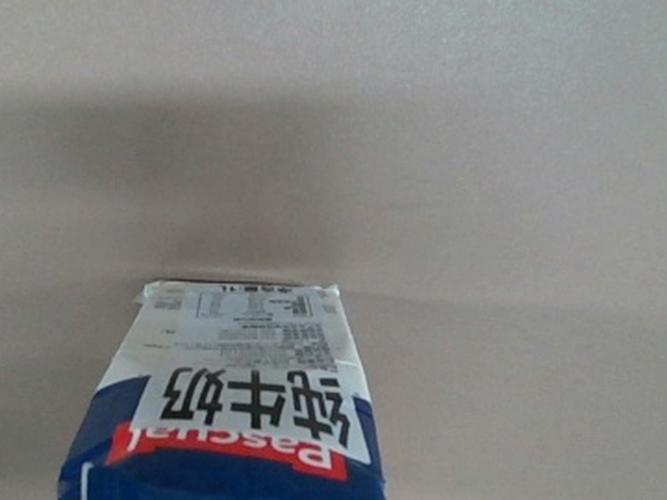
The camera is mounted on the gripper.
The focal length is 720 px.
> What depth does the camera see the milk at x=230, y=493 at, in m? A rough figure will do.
0.12
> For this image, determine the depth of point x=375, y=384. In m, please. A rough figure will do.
0.29
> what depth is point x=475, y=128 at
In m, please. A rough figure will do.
0.27
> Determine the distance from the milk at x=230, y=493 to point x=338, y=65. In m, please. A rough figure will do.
0.18
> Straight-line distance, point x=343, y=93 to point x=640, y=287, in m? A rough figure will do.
0.13
